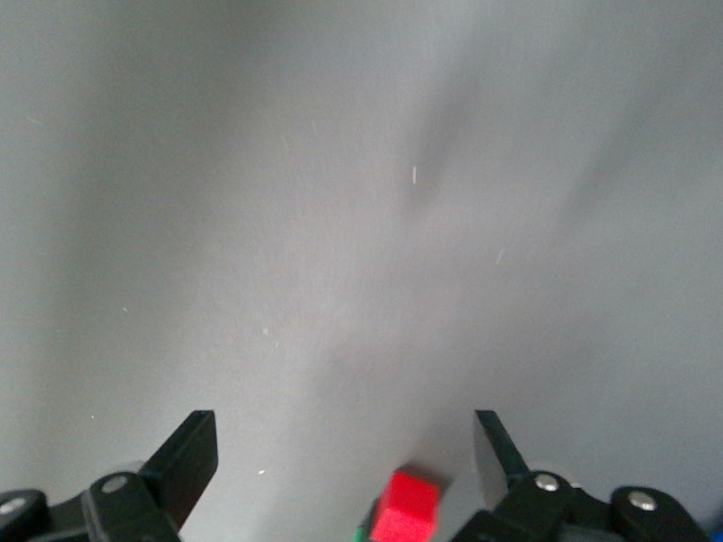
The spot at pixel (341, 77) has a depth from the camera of 9 inches.
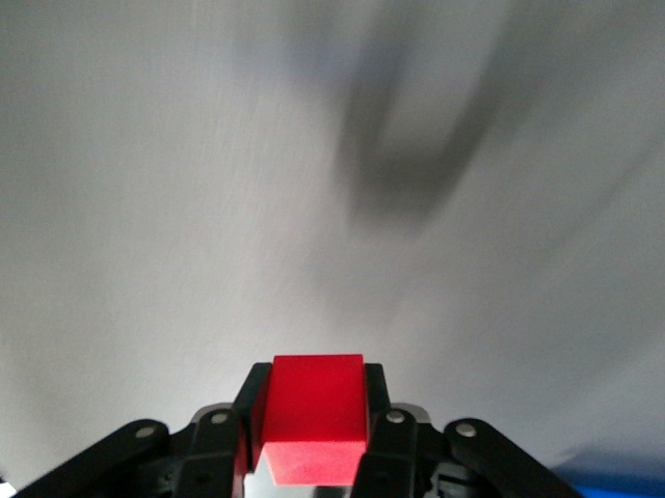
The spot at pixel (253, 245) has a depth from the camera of 8 inches.
